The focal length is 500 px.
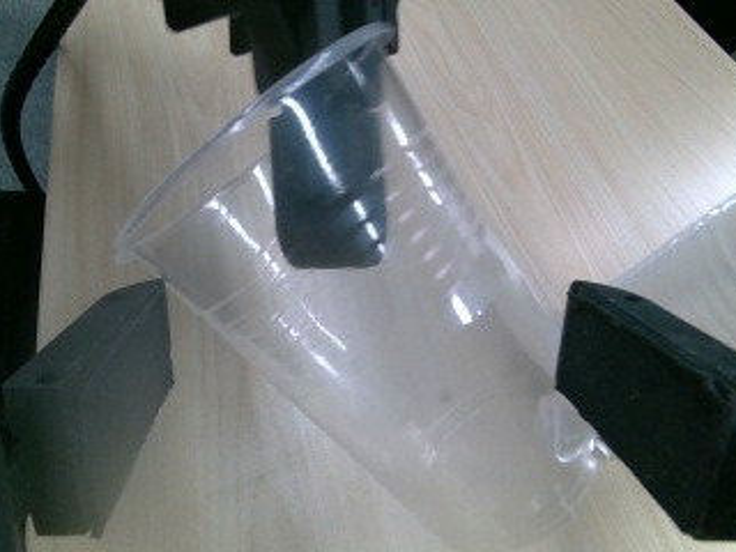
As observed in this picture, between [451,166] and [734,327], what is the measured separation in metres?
0.166

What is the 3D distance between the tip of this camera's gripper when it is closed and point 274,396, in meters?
0.088

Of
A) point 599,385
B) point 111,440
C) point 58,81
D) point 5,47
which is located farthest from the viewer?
point 5,47

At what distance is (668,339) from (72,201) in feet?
0.692

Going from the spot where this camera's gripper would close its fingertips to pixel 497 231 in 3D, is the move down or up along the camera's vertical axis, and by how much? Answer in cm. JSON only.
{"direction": "up", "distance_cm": 3.0}

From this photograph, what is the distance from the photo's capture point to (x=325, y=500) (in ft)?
0.563

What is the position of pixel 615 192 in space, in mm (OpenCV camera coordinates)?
(156, -53, 333)

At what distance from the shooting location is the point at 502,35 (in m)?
0.405

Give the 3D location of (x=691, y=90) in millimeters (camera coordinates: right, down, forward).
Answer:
(278, -161, 460)

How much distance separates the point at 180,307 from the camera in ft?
0.629

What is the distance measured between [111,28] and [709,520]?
31.8 cm

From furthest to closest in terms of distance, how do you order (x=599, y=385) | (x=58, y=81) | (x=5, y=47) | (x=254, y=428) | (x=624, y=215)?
(x=5, y=47) > (x=624, y=215) > (x=58, y=81) > (x=254, y=428) > (x=599, y=385)

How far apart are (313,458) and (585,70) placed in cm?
38.5

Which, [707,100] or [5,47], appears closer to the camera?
[707,100]

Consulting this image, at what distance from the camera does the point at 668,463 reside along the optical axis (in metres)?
0.078

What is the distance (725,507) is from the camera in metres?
0.072

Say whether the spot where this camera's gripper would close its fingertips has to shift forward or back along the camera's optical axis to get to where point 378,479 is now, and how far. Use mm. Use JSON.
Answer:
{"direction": "forward", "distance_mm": 68}

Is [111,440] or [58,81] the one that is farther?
[58,81]

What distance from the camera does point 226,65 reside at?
0.278 m

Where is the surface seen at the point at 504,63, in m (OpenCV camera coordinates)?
(0.100, -0.158, 0.381)

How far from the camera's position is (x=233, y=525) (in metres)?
0.157

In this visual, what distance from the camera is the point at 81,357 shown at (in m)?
0.066

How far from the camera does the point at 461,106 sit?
1.085ft

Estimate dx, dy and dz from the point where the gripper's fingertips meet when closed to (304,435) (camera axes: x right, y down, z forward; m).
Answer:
(-0.021, 0.052, 0.068)

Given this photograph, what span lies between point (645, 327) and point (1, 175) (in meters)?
1.218

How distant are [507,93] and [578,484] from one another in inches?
10.22

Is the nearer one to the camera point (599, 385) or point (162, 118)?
point (599, 385)
